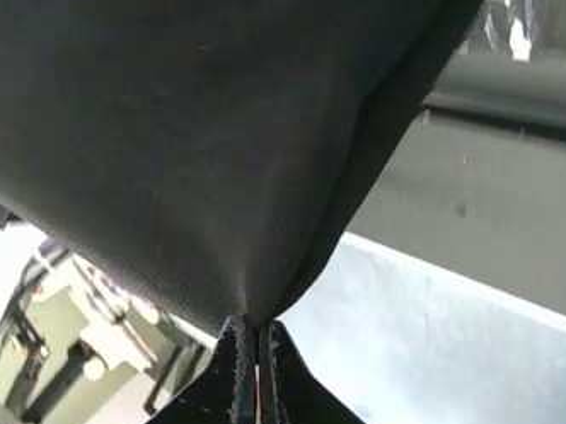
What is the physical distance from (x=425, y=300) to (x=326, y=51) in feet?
0.985

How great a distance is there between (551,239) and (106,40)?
0.753 ft

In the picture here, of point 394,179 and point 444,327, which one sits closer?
point 394,179

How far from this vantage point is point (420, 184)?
377mm

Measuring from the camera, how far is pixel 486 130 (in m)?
0.317

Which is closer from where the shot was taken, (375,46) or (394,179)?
(375,46)

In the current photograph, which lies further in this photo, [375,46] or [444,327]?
[444,327]

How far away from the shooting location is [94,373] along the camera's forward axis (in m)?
1.544

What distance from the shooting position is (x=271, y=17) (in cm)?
21.2

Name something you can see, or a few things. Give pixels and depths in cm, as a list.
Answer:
- cloth (224, 46): 21.6 cm

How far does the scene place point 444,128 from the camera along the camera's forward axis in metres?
0.335

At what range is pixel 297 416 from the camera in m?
0.087

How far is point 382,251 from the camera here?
0.459 m

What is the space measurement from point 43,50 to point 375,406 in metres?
0.548

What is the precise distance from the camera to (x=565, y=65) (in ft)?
0.869

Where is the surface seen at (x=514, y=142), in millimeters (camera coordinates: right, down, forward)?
(105, -32, 309)

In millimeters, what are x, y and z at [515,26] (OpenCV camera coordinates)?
(92, -73, 268)
